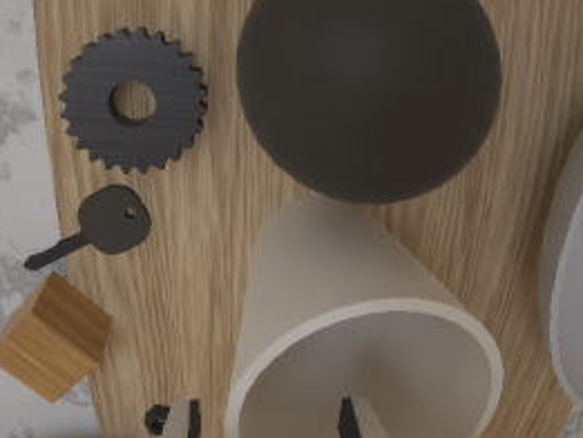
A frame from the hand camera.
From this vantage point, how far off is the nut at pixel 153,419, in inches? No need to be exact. 8 in
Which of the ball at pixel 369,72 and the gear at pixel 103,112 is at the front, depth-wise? the ball
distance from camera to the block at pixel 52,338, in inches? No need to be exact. 6 in
